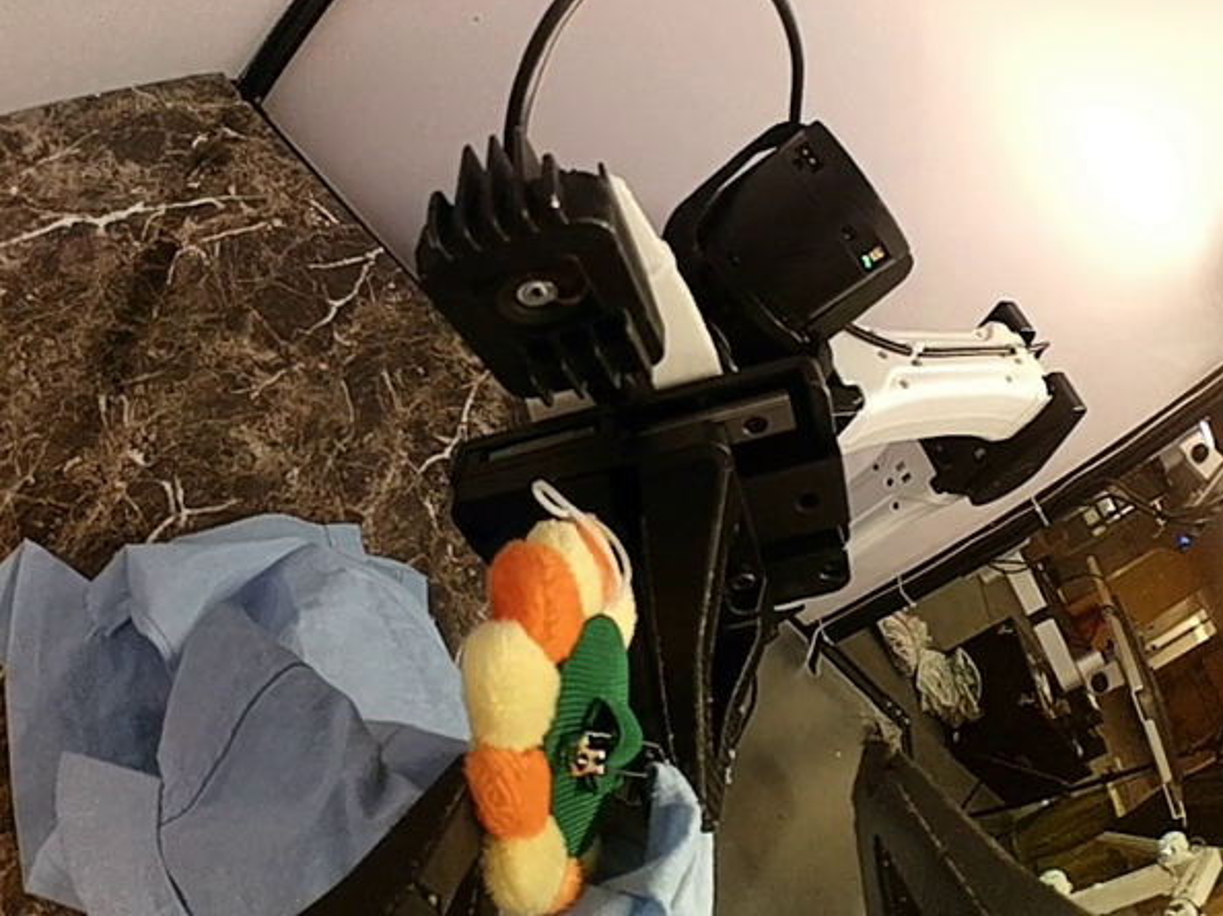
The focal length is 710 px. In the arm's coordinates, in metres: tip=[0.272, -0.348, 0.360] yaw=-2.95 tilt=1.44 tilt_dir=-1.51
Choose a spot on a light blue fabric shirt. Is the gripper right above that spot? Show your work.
Light blue fabric shirt: pixel (235, 705)
Going straight down, the gripper lands: below the image
Offset right in the image ≈ -0.025 m
Offset up in the image ≈ 0.095 m
Image right, in the arm's axes = (cos(yaw), sin(yaw)) = (cos(-2.95), sin(-2.95)) = (-0.982, -0.190)
Image up, in the arm's axes = (-sin(yaw), cos(yaw)) = (0.190, -0.982)
Move = offset right · image right + offset up · image up = -0.025 · (-0.982, -0.190) + 0.095 · (0.190, -0.982) = (0.043, -0.089) m
Target = tip + move = (0.272, -0.348) + (0.043, -0.089) = (0.315, -0.437) m
Distance to move = √(0.043² + (-0.089)²) = 0.099 m
Lined up (within 0.02 m)? 0.099 ≥ 0.02, so no
